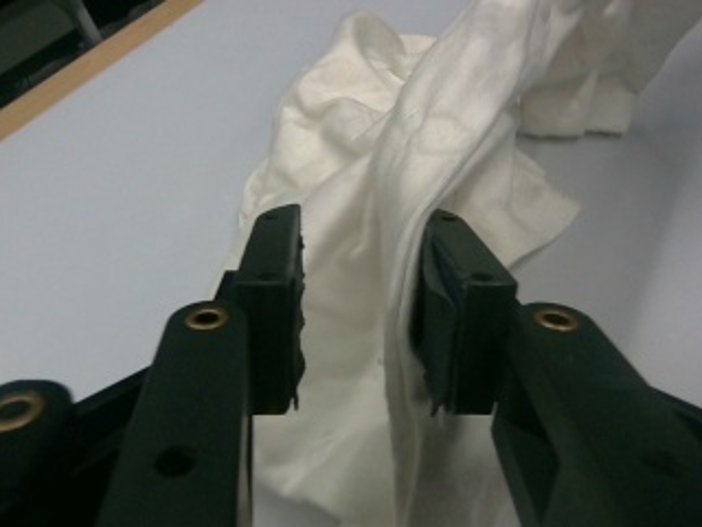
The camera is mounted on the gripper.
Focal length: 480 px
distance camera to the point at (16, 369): 8 inches
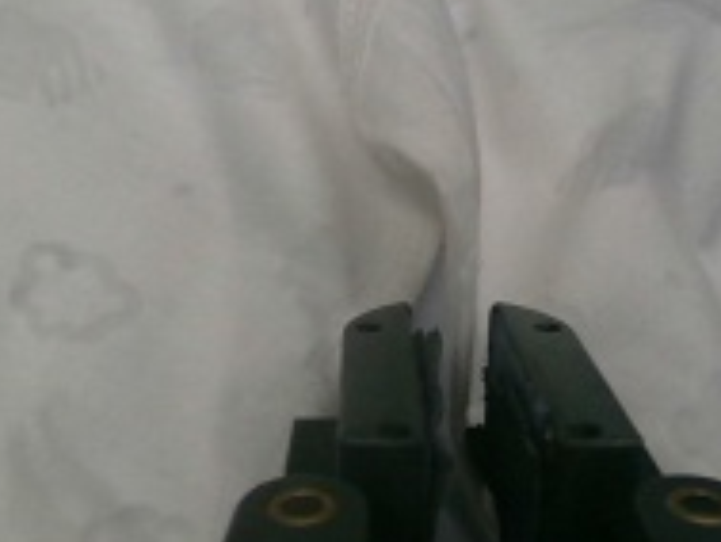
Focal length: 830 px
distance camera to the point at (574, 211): 5 inches
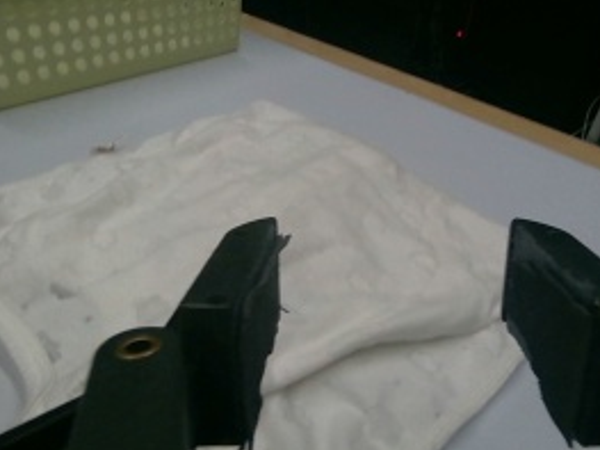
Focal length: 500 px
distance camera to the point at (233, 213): 11 inches
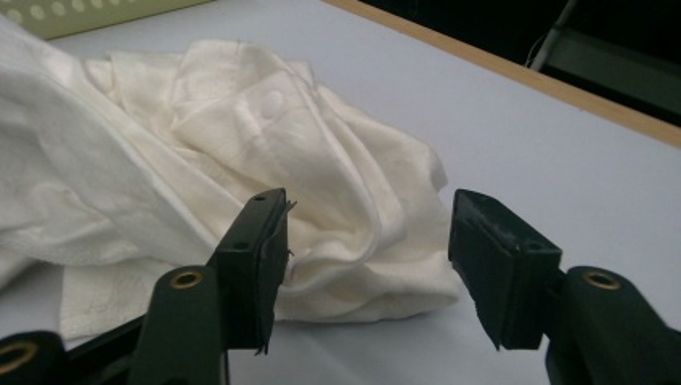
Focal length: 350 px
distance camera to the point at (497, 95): 12 inches
